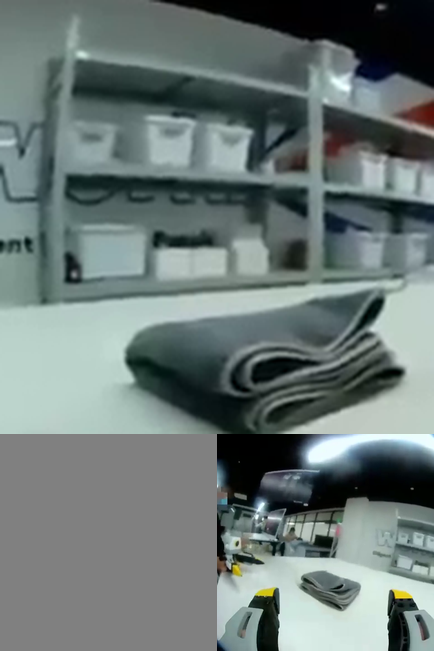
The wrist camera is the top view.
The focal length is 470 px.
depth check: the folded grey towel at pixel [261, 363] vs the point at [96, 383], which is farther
The point at [96, 383]
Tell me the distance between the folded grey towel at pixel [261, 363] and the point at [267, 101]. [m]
2.84 meters
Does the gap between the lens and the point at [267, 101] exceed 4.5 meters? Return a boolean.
False
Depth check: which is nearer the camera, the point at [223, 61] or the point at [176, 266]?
The point at [176, 266]
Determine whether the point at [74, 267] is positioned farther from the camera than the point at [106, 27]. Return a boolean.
False
